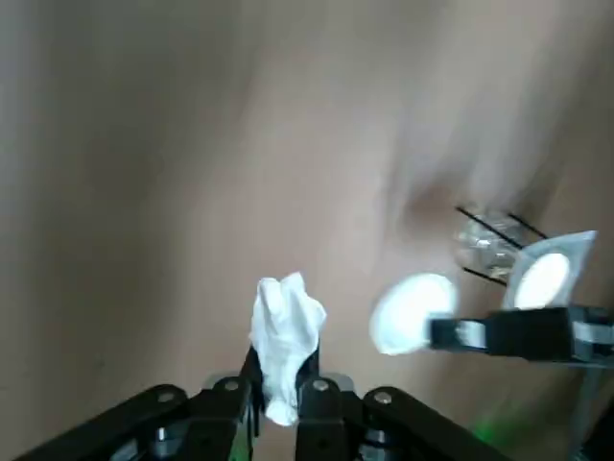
[request] Let me know the depth of point [231, 72].
[a] 34 centimetres [b] 14 centimetres [c] 53 centimetres [d] 22 centimetres
[reply] a
[request] how far point [16, 195] from point [505, 168]
[a] 58 centimetres [b] 19 centimetres [c] 40 centimetres [d] 28 centimetres
[reply] a
[request] Is point [259, 119] further back in the scene than point [380, 276]?
[a] Yes [b] No
[reply] b
